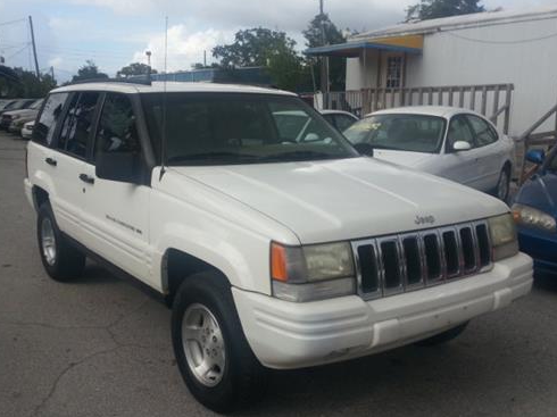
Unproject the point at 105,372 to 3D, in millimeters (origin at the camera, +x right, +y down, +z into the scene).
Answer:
(-1136, 1072, 4085)

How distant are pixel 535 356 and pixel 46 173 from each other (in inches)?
175

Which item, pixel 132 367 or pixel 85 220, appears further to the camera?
pixel 85 220

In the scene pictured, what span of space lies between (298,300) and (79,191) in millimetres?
2792

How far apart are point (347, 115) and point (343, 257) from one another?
10.2m

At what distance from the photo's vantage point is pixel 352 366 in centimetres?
411

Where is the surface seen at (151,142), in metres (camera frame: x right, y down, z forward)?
(-0.83, -0.43, 4.11)

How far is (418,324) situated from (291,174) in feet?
4.24

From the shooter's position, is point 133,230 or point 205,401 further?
point 133,230

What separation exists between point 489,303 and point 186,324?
1.74m

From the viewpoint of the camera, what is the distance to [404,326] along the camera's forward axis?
3.14 m

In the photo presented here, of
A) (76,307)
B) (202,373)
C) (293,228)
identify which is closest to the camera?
(293,228)

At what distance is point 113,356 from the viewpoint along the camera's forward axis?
14.3ft

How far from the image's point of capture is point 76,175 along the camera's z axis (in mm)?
5095

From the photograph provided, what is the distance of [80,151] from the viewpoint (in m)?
5.12

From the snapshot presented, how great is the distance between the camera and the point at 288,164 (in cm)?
429

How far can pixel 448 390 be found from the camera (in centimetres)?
378

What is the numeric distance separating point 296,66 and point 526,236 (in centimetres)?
2534

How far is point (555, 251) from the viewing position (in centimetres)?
534

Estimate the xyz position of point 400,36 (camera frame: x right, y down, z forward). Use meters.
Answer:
(3.86, -5.42, 20.08)

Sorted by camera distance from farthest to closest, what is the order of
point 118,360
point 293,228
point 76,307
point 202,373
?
point 76,307 → point 118,360 → point 202,373 → point 293,228

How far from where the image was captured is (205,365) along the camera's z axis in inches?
142

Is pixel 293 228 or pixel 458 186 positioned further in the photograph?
pixel 458 186
